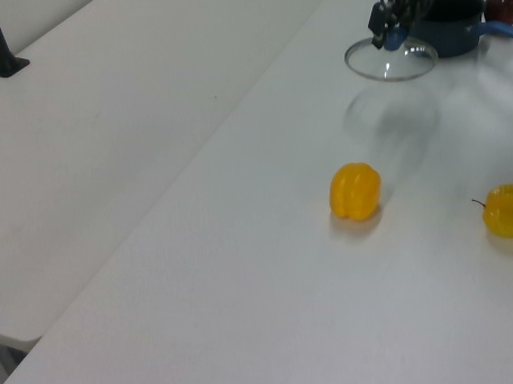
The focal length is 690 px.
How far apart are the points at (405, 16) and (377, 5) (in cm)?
11.5
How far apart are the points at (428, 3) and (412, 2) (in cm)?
5.6
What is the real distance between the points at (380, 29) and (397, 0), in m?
0.058
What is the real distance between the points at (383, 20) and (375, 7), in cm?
2.6
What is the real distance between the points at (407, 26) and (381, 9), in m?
0.124
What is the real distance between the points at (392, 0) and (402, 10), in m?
0.028
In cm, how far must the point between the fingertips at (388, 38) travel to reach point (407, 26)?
4.0
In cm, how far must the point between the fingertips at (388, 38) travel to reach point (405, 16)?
4.9
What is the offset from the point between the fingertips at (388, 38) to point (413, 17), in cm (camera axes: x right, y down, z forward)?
4.1, -3.4, -2.7
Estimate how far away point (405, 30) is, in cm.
123.7
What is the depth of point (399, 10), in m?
1.150
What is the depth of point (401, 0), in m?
1.125
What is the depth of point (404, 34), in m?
1.242
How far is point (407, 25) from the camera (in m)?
1.227
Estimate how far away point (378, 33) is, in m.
1.157
